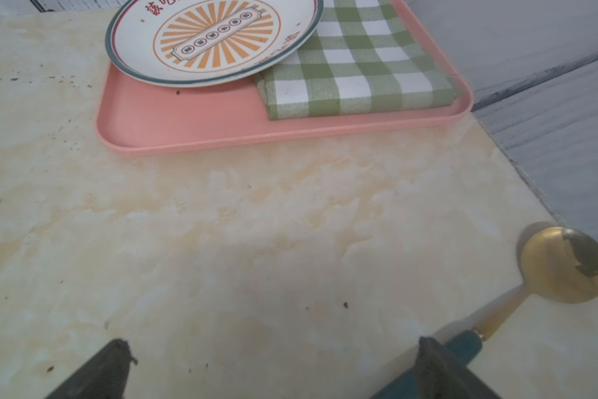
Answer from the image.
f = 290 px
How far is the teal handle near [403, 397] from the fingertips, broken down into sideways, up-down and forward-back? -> 6.0 centimetres right, 6.0 centimetres down and 1.7 centimetres forward.
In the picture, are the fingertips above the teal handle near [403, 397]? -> Yes.
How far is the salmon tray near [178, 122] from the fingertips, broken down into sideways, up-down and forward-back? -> 7.8 centimetres left, 1.9 centimetres up and 16.3 centimetres forward.
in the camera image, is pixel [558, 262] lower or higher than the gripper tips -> Higher.
